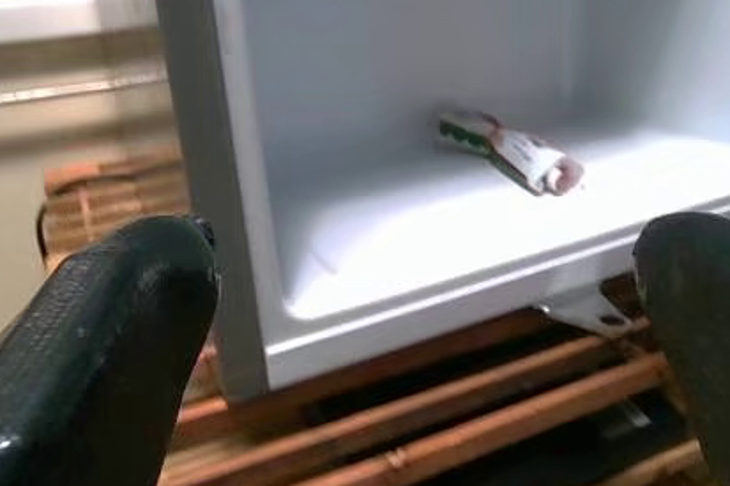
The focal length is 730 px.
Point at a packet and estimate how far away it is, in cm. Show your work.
Pixel: (511, 152)
Edge pixels: (497, 169), (520, 131)
Size in pixels = √((520 − 497)² + (169 − 131)²) = 44 px
Real size ≈ 3.1 cm
Depth = focal length × real size / size in pixels = 730 × 3.1 / 44 = 51.4 cm
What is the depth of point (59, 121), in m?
0.71
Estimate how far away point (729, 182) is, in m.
0.49
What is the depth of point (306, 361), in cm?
36.4
